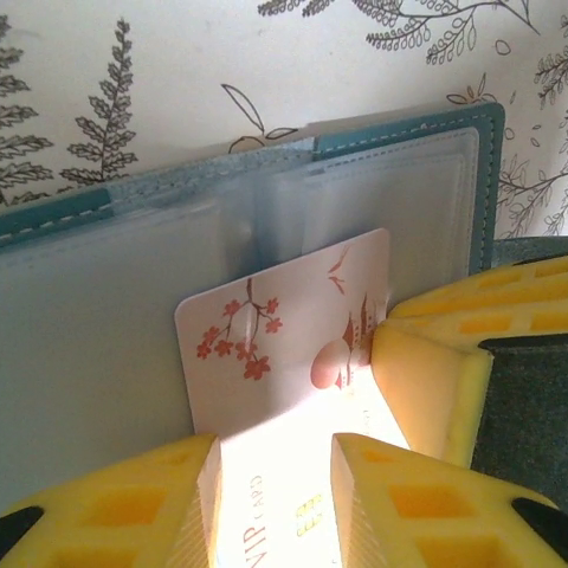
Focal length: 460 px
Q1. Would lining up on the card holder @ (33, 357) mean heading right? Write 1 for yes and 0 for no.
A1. 0

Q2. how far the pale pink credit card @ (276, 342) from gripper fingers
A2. Around 2.3 centimeters.

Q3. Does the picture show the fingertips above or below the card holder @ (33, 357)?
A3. Below.

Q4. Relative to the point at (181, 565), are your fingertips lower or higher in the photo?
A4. Higher.

